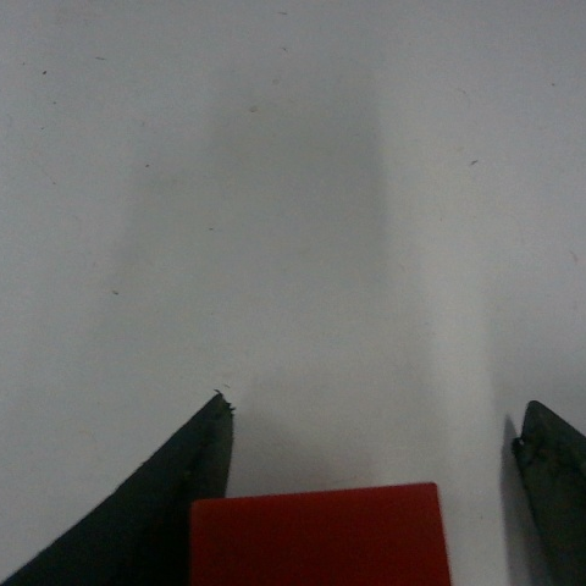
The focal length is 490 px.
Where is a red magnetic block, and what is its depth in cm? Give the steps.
Position in the image: (377, 536)
Endpoints: (192, 534), (443, 534)
Span in pixels = 443 - 192 = 251 px
Physical span ≈ 3.4 cm
Distance = focal length · physical span / span in pixels = 490 · 3.4 / 251 = 6.6 cm
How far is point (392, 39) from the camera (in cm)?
14.7
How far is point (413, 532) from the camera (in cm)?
6.5
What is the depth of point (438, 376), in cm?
10.9
